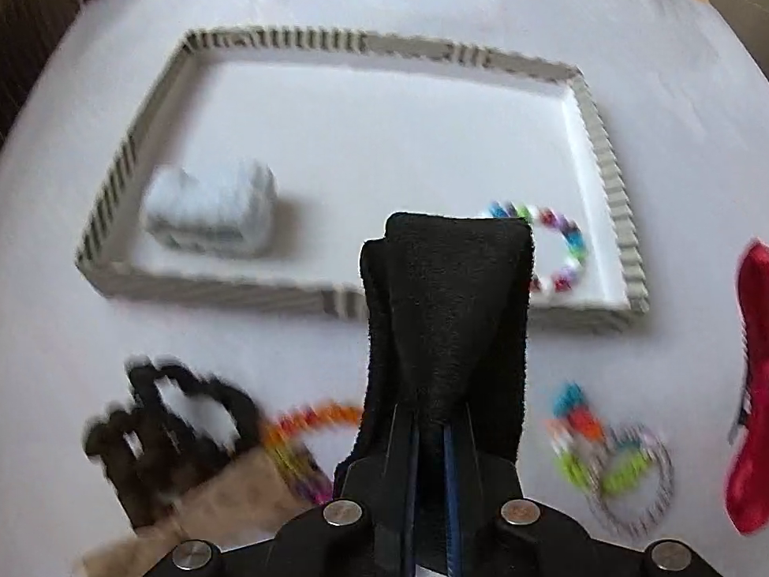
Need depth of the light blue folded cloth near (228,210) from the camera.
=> 24.3 cm.
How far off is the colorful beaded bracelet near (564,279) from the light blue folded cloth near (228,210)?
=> 20.4 cm.
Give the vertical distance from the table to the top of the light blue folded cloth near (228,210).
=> 4.1 cm.
